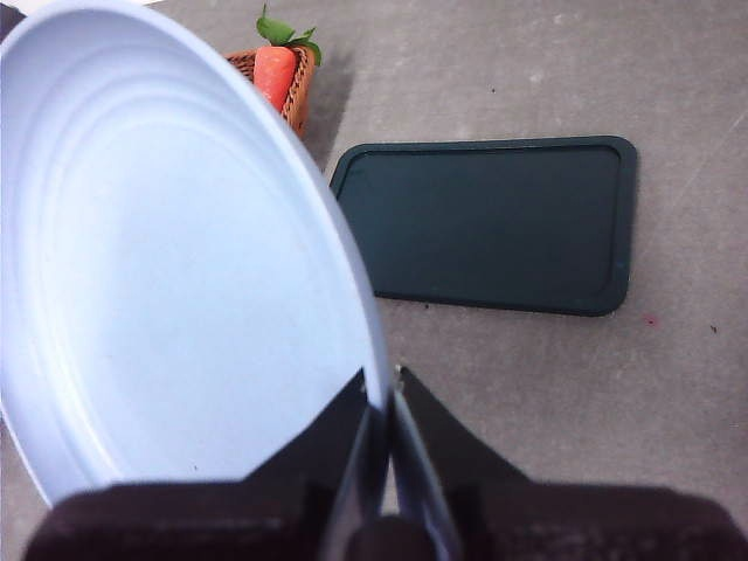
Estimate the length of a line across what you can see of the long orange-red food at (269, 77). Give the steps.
Physical size ≈ 3.8 cm
Opposite edges: (254, 76), (291, 80)
Apparent size = sqrt((291 - 254)^2 + (80 - 76)^2) = 37 px
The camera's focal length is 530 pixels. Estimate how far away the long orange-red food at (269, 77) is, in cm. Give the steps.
Distance = focal length * physical size / apparent size = 530 * 3.8 / 37 = 54.4 cm
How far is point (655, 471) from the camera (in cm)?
31.8
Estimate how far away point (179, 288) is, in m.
0.18
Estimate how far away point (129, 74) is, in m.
0.16
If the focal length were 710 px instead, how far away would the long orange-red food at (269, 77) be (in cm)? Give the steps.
Distance = focal length * physical size / apparent size = 710 * 3.8 / 37 = 72.9 cm
